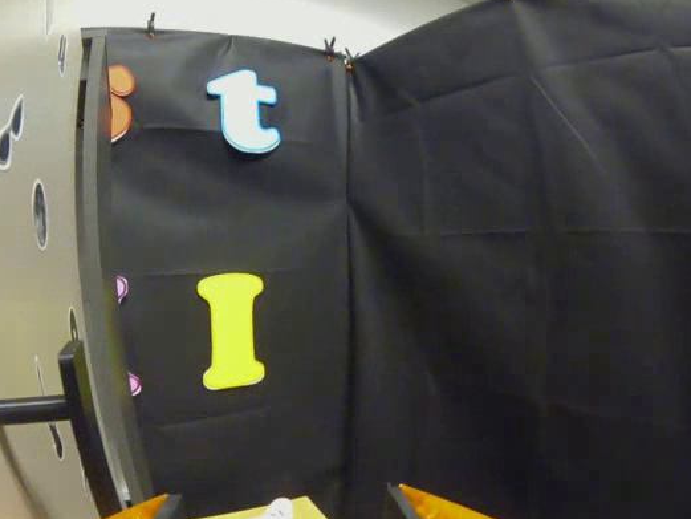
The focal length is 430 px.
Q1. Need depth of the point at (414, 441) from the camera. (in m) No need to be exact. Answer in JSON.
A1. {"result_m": 1.08}

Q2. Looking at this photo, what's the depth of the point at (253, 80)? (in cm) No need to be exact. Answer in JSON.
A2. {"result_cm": 114}

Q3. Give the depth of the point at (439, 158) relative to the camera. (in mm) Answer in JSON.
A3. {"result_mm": 1032}

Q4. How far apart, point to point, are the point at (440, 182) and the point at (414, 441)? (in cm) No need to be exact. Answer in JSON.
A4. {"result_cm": 77}

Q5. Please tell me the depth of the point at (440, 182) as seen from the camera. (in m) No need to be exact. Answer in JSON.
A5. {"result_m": 1.03}

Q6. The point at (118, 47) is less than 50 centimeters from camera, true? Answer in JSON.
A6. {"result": false}

